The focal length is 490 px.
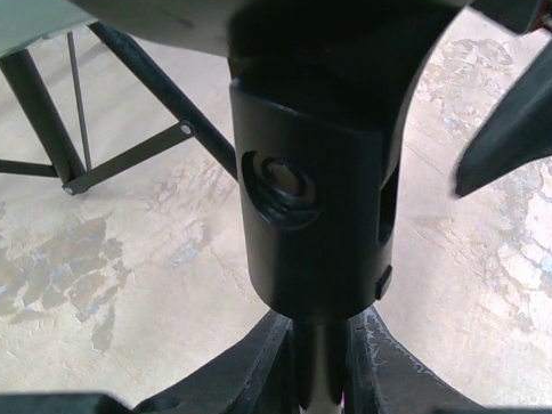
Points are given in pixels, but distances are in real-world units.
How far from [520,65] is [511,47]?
39 millimetres

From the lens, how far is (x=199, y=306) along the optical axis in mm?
353

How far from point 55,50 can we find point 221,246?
1.074 feet

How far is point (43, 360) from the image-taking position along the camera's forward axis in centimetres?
33.3

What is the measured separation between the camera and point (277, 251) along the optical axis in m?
0.083

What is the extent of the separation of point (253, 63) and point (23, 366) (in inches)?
13.05

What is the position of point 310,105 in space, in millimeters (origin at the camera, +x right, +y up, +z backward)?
(5, 13, -65)

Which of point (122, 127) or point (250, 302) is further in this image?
point (122, 127)

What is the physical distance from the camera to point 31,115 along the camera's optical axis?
0.354 m

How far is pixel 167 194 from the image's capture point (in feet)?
1.390

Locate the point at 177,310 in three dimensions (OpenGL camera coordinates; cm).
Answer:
(-6.7, -7.2, -35.1)

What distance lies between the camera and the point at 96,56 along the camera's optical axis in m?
0.559

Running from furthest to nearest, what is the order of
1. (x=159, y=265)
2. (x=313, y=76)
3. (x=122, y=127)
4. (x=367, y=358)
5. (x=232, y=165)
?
1. (x=122, y=127)
2. (x=159, y=265)
3. (x=232, y=165)
4. (x=367, y=358)
5. (x=313, y=76)

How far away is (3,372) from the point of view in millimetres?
330

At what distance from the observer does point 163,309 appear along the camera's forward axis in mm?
353

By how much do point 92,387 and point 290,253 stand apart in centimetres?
28.4

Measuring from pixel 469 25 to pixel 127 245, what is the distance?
1.579ft

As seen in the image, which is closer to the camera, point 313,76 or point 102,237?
point 313,76

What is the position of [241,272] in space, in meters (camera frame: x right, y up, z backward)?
(-0.024, -0.048, -0.370)

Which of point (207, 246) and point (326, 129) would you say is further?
point (207, 246)

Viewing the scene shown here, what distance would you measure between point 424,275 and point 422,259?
15 millimetres

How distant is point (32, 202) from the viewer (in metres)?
0.424

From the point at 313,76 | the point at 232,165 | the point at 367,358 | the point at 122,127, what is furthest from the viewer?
the point at 122,127
